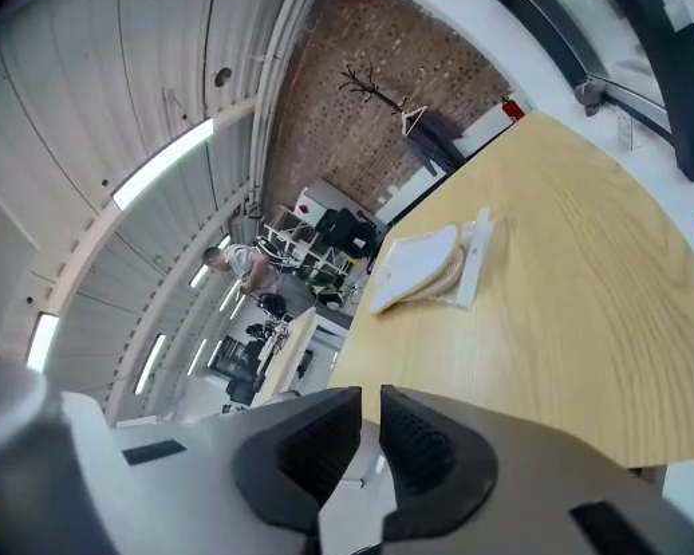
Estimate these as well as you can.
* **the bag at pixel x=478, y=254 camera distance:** 24.2 centimeters.
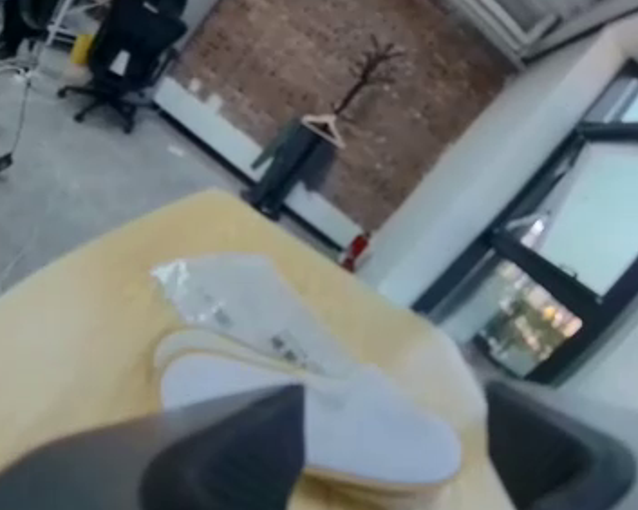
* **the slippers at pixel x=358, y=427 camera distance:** 20.1 centimeters.
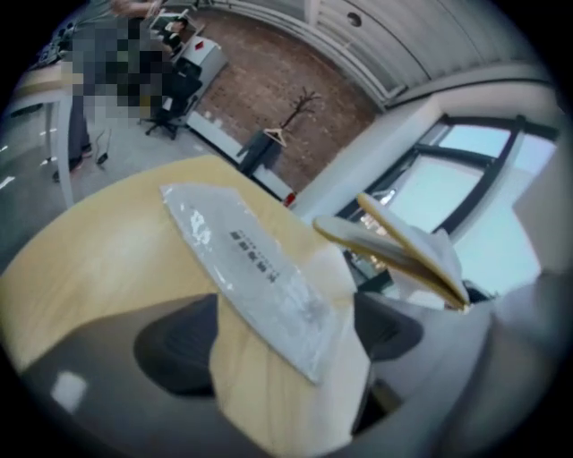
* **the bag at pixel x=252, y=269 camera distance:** 19.9 centimeters.
